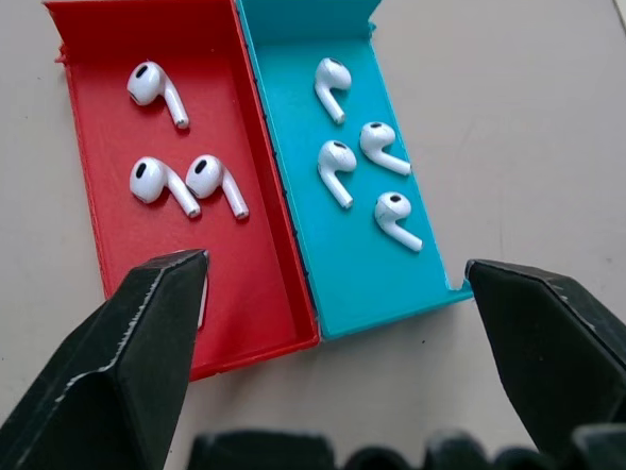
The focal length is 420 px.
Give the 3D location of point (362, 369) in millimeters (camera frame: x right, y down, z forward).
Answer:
(21, 56, 175)

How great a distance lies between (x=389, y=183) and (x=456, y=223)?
0.038m

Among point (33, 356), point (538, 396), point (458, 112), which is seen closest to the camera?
point (538, 396)

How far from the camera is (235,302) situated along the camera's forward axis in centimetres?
17.0

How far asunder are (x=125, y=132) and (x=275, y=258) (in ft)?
0.274

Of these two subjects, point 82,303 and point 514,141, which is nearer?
point 82,303

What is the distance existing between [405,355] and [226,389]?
7.6 centimetres

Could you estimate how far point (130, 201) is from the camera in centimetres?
17.1

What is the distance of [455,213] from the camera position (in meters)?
0.206

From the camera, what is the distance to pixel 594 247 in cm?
21.9

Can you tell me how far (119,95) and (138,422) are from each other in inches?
6.28

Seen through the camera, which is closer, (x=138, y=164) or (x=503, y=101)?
(x=138, y=164)

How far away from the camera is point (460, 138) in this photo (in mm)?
219

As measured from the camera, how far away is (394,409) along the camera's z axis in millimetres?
172

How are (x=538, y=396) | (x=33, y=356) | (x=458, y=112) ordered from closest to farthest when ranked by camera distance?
(x=538, y=396)
(x=33, y=356)
(x=458, y=112)

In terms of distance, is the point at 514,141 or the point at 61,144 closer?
the point at 61,144

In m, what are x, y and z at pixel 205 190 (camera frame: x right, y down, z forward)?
(-0.044, -0.018, 0.172)

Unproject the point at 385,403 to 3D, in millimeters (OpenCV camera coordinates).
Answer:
(30, 70, 172)

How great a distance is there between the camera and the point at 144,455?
0.211ft

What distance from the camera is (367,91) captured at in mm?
212

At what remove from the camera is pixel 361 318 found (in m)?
0.180

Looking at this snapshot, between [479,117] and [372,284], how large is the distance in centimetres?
11.3

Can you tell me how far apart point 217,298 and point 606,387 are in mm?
135
